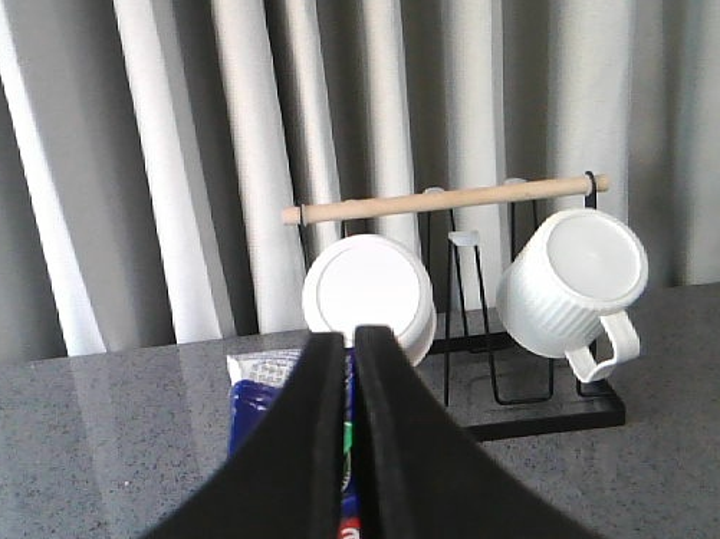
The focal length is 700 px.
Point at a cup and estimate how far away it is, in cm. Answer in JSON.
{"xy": [566, 292], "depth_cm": 45.4}
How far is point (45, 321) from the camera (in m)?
0.73
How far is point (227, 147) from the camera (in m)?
0.67
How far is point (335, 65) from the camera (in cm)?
62.8
